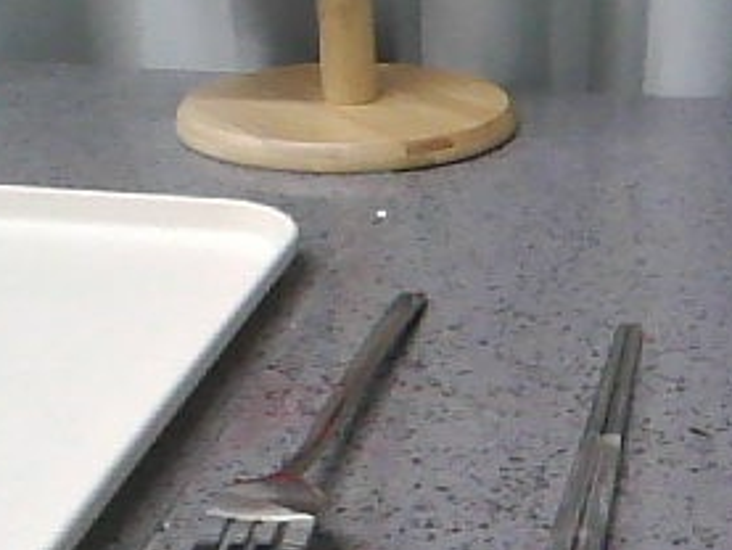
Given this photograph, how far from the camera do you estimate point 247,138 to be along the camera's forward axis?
544 mm

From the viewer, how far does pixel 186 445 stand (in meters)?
0.335

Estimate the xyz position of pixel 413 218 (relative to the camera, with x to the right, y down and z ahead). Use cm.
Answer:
(1.8, -2.1, 48.9)

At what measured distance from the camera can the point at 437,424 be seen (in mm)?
339

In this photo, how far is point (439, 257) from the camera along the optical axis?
44.8cm

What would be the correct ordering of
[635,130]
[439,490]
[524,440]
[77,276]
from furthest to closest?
[635,130], [77,276], [524,440], [439,490]

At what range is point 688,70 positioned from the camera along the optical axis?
63.6 centimetres

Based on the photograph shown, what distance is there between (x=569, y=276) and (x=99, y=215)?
167mm

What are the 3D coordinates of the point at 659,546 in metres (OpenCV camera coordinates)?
(0.065, 0.060, 0.283)

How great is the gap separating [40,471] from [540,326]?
15.1 cm

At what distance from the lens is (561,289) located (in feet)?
1.380

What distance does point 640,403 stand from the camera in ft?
1.133

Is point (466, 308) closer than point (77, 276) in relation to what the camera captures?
Yes

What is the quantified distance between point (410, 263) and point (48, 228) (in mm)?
129

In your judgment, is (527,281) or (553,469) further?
(527,281)

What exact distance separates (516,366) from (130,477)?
111mm

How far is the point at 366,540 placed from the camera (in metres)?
0.292

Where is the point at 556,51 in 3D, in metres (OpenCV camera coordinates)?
(0.097, -0.114, 0.664)

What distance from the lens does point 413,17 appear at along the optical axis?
0.670 metres

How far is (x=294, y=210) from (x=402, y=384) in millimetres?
151

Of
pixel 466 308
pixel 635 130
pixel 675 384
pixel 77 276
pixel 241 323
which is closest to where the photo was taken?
pixel 675 384

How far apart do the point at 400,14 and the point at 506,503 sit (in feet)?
1.348
